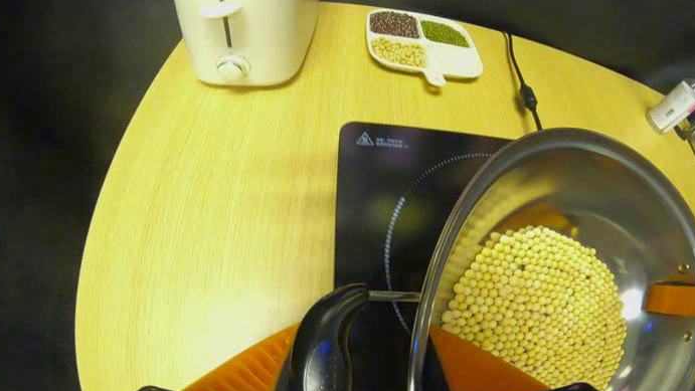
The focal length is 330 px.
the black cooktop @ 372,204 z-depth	223 mm
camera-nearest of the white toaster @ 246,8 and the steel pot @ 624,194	the steel pot
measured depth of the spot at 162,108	294 mm
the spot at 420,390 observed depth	93 mm
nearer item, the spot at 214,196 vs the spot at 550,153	the spot at 550,153
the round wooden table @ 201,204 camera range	253 mm
